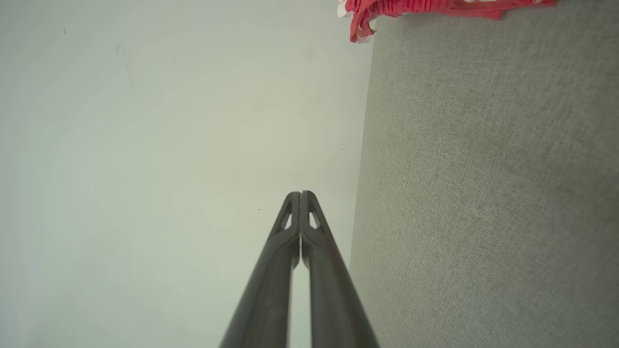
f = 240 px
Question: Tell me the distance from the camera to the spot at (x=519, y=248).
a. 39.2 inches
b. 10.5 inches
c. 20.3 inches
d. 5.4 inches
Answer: d

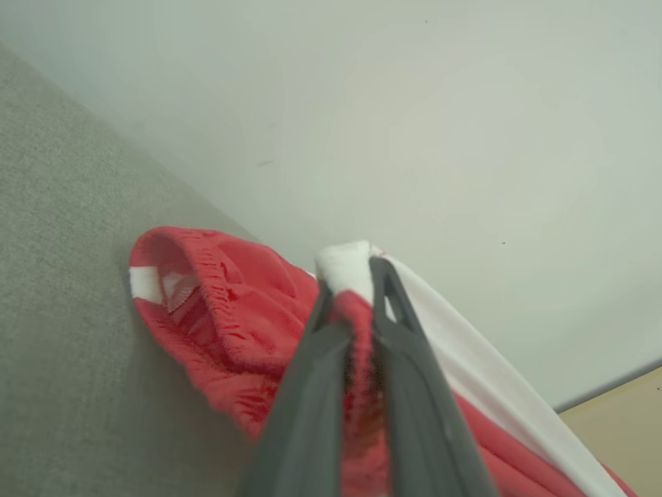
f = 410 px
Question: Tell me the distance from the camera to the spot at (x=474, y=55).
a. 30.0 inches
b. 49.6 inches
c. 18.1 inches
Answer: c

